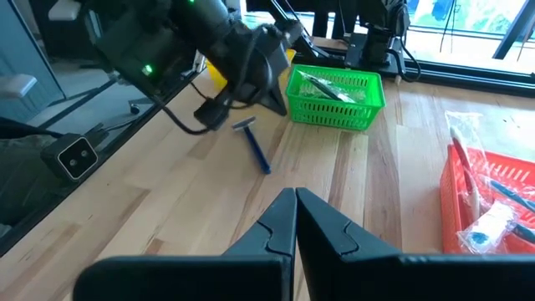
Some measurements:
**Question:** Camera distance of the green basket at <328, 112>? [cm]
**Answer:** approximately 43.4 cm

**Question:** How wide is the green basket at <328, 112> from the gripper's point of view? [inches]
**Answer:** approximately 6.1 in

